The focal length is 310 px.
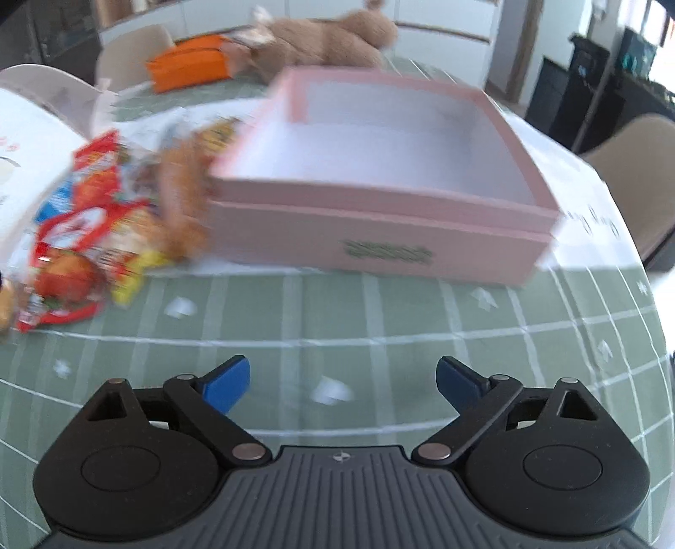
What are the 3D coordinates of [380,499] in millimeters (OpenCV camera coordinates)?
(7, 36, 43)

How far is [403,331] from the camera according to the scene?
17.5 cm

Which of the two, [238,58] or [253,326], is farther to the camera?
[238,58]

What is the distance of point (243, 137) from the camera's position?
170mm

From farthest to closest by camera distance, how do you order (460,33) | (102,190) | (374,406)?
(460,33)
(102,190)
(374,406)

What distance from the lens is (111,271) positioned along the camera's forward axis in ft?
0.570

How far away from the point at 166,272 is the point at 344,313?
0.413 ft

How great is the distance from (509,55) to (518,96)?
428 millimetres

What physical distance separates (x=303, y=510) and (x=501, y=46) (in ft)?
11.336

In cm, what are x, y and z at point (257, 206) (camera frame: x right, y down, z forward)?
(-4.3, -4.0, 15.7)

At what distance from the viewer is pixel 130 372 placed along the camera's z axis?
15.4 cm

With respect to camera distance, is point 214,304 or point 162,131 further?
point 162,131

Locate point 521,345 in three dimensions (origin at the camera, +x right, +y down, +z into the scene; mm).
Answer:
(112, 38, 170)

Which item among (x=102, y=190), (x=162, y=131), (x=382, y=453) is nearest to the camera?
(x=382, y=453)

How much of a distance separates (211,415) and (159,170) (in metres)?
0.224

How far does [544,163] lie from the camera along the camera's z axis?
0.294 metres

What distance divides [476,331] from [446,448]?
0.133 metres

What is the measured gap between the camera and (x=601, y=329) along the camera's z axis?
6.86 inches

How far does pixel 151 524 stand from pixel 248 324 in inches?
5.76

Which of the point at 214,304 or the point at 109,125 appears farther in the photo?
the point at 109,125

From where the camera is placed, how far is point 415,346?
170 mm

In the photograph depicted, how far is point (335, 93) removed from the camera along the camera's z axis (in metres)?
0.272

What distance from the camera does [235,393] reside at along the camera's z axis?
0.112 m
